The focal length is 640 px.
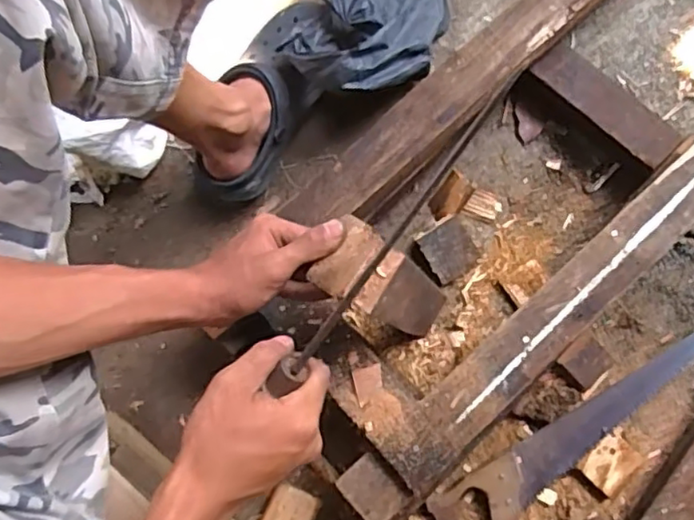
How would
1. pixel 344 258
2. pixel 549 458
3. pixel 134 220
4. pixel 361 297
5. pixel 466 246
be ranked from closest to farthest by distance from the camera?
pixel 344 258, pixel 361 297, pixel 549 458, pixel 466 246, pixel 134 220

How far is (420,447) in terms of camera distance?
0.619 m

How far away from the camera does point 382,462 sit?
641 mm

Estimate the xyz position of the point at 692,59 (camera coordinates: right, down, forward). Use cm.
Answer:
(45.6, -26.3, 80.4)

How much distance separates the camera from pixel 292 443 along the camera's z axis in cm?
40.6

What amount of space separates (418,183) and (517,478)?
37.3 centimetres

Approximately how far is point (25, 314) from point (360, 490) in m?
0.373

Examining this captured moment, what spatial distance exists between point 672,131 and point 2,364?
751 mm

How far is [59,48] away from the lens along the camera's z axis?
1.309 ft

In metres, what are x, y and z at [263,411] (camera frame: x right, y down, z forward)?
(-0.050, 0.095, 0.406)

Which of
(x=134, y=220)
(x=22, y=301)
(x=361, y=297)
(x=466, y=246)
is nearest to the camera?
(x=22, y=301)

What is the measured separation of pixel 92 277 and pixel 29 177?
7.3 centimetres

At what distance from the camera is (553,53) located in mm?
774

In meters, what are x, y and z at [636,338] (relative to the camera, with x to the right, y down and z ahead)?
(0.358, 0.097, 0.759)

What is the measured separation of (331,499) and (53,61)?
0.548 m

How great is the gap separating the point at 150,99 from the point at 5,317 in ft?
0.832

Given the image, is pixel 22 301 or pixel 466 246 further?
pixel 466 246

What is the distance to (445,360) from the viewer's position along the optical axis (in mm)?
769

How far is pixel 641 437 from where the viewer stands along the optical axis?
27.97 inches

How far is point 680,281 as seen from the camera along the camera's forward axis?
0.773 meters

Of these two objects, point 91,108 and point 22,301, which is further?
point 91,108

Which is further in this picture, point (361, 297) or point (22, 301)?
point (361, 297)

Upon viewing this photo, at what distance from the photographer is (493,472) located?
0.707m
